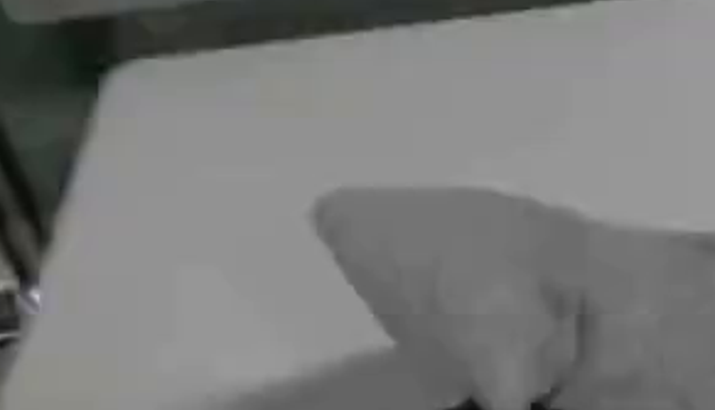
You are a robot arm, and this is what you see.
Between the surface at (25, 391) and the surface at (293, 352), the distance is 11.4 centimetres.
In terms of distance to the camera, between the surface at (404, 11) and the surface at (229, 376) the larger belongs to the surface at (404, 11).
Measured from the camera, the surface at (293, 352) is 35.9 centimetres away.
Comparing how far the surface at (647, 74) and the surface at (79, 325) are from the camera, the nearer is the surface at (79, 325).
